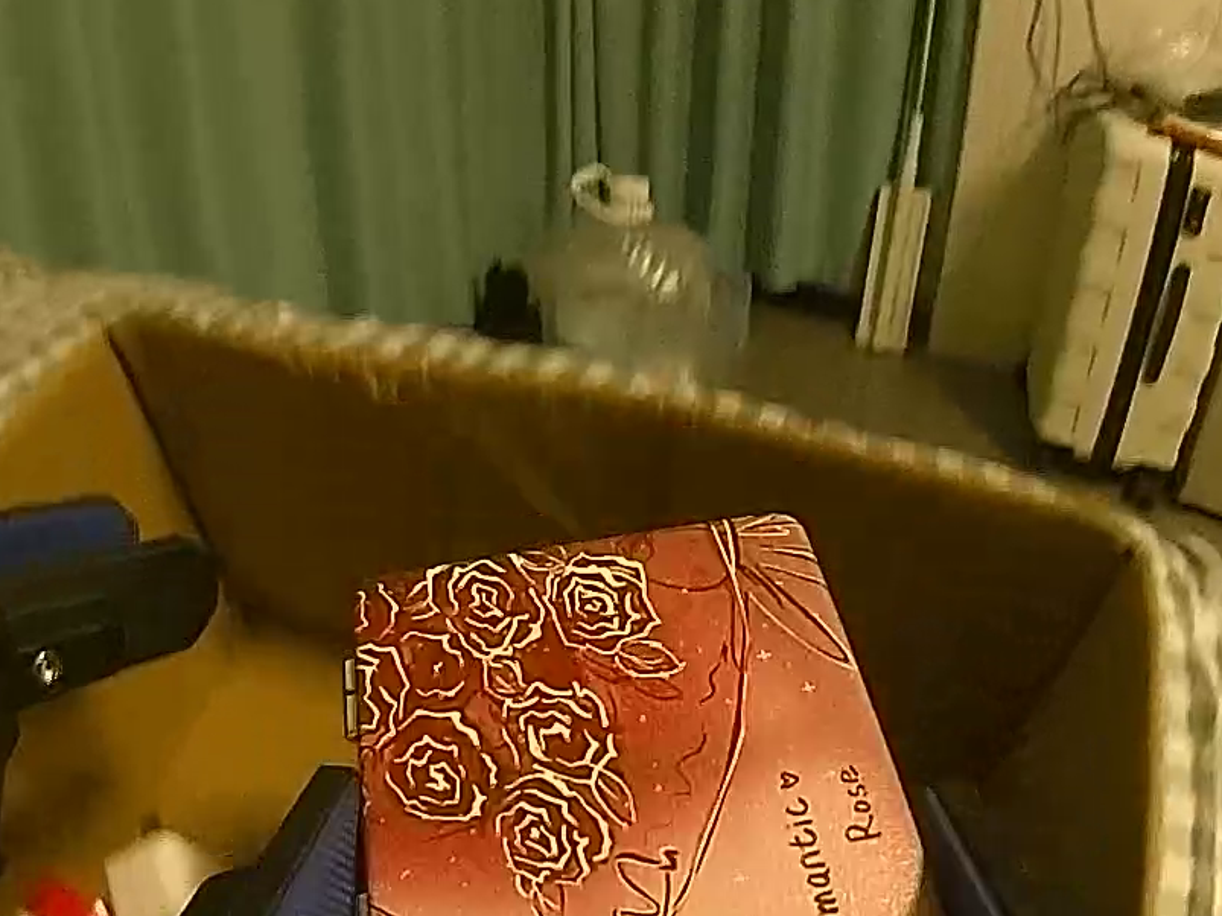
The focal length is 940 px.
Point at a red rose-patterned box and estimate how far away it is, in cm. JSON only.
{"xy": [642, 825], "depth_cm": 10.7}
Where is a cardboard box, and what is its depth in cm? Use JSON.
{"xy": [329, 461], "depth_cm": 18.7}
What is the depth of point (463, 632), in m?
0.12
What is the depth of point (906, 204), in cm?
181.7
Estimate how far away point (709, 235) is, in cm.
203.1
